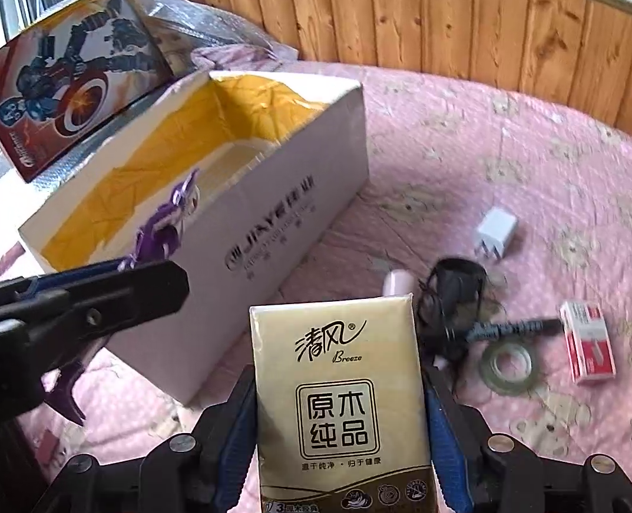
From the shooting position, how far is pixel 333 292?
12.32 inches

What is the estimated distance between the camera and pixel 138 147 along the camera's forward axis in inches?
14.83

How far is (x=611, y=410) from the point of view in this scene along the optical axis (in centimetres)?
19.2

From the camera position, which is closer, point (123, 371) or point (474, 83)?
point (123, 371)

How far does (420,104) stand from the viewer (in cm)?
50.9

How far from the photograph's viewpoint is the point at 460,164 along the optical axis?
40.1 cm

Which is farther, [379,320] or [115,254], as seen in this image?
[115,254]

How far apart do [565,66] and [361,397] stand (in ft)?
2.00

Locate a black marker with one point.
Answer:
(509, 329)

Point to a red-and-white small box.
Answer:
(589,349)

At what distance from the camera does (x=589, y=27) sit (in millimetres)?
345

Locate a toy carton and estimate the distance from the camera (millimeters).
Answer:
(70, 82), 606 millimeters

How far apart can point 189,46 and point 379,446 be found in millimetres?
930

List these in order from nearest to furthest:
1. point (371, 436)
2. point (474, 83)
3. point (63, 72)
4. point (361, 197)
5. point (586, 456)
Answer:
point (371, 436) → point (586, 456) → point (361, 197) → point (474, 83) → point (63, 72)

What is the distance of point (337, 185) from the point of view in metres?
0.34

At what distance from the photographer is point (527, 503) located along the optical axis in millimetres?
49

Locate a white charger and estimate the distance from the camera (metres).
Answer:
[498, 232], 0.304 metres

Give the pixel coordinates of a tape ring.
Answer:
[509, 367]

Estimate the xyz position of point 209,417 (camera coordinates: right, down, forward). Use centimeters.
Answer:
(-2.9, 4.2, 8.7)

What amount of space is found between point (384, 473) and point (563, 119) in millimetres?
584

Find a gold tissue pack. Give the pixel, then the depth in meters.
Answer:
[341, 411], 0.097 meters

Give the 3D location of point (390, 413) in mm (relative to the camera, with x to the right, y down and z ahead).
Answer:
(21, 45, 95)

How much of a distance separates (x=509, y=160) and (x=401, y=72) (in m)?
0.31
